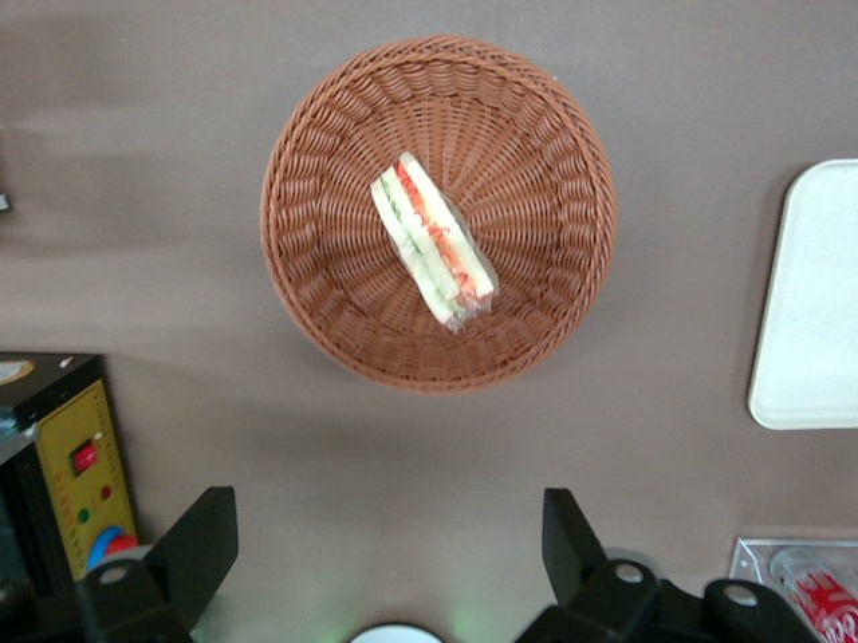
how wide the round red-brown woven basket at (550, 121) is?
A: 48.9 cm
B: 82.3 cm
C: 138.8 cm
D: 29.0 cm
D
